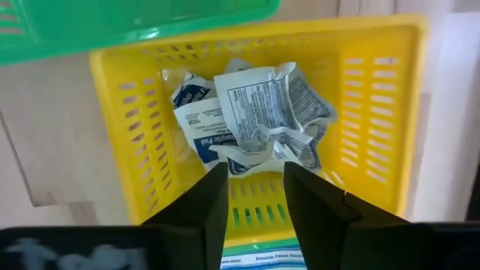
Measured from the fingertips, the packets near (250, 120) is 52 mm away.
